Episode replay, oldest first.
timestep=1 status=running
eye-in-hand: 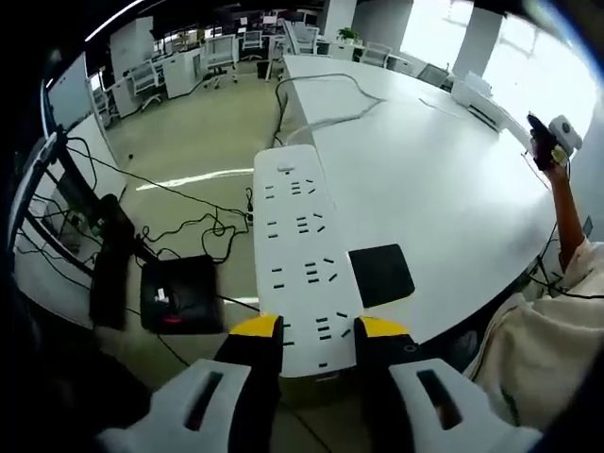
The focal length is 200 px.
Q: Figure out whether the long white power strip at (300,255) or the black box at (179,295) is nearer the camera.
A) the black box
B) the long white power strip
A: B) the long white power strip
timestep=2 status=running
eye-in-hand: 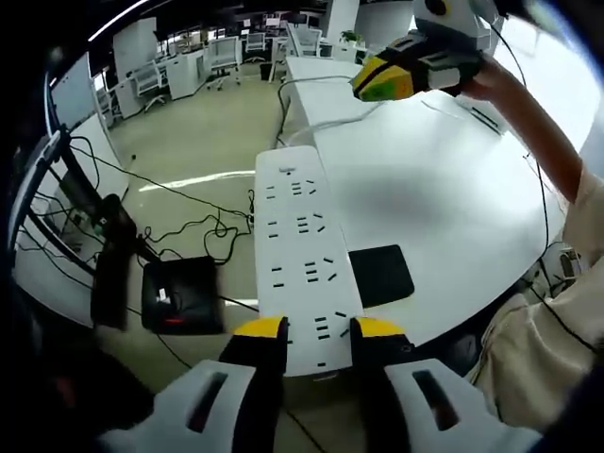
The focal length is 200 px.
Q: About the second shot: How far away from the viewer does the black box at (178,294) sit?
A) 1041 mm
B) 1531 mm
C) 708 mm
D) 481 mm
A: C) 708 mm
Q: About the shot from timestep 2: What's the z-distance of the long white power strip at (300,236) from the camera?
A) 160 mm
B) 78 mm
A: A) 160 mm
